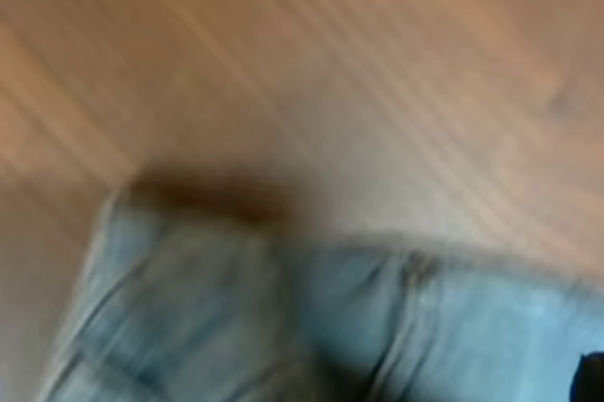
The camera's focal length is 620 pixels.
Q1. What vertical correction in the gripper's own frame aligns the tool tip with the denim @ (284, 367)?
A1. Down 2.8 inches.

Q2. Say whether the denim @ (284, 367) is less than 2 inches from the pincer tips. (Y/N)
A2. N.

